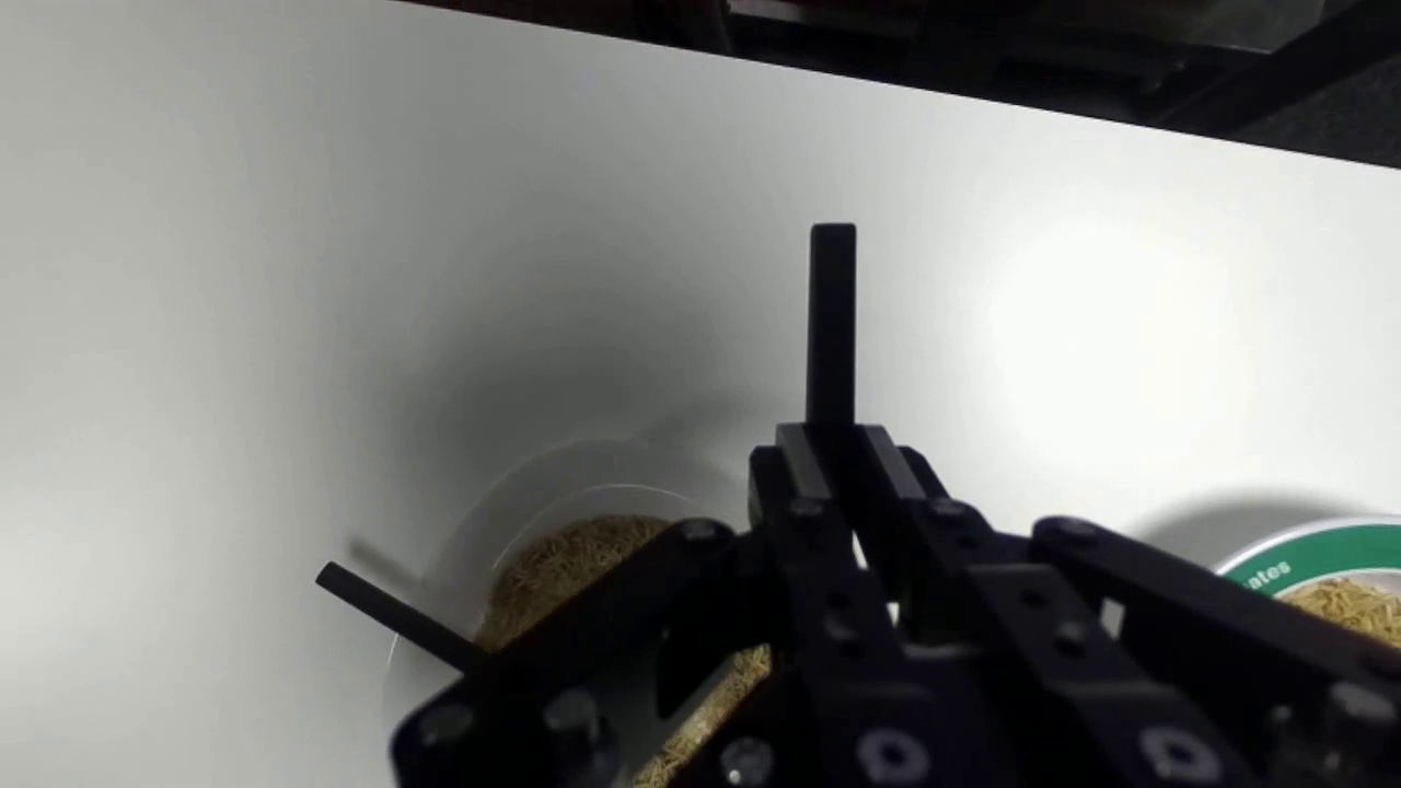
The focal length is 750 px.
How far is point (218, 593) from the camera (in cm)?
38.9
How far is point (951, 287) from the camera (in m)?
0.33
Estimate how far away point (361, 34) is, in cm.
36.2
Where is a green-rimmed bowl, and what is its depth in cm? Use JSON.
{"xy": [1315, 556], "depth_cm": 27.3}
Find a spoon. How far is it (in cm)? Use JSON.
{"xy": [832, 319], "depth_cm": 16.6}
